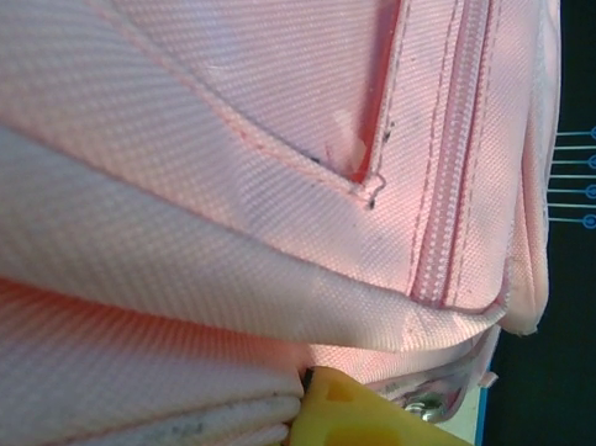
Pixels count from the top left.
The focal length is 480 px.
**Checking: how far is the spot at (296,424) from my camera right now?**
2.8 in

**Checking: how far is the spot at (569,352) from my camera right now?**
23.3 in

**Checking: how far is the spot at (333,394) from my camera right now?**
3.1 in

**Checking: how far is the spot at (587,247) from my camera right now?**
23.3 in

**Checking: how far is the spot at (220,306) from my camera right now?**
2.7 in

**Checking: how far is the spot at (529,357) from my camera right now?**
24.2 in

